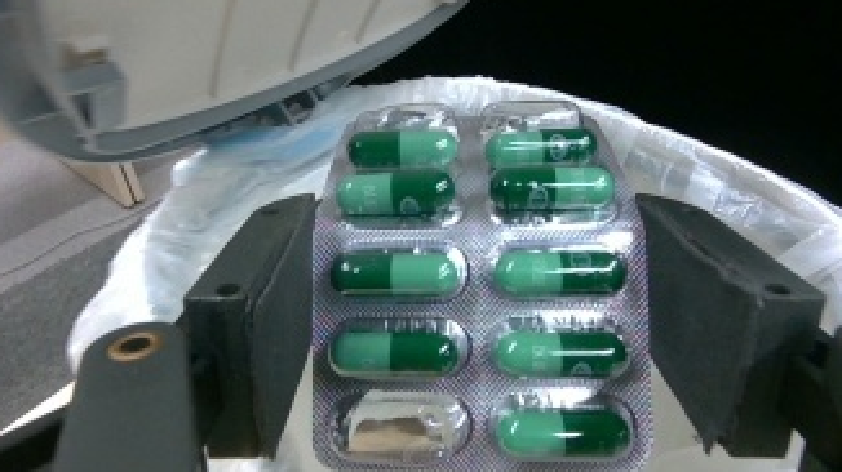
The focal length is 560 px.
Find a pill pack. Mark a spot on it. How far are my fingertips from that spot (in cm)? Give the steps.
Where the fingertips would meet: at (476, 230), depth ~ 11.4 cm
Pill pack: at (479, 331), depth ~ 9.0 cm
Forward = object depth - fingertip depth = 9.0 - 11.4 = -2.4 cm
Right of the fingertips ~ -0.2 cm
Down from the fingertips ~ 1.5 cm
Straight-line distance = sqrt(forward**2 + right**2 + down**2) = sqrt((-2.4)**2 + (-0.2)**2 + 1.5**2) = 2.8 cm
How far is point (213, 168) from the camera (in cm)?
20.2
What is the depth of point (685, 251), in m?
0.083
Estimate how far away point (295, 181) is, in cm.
21.8
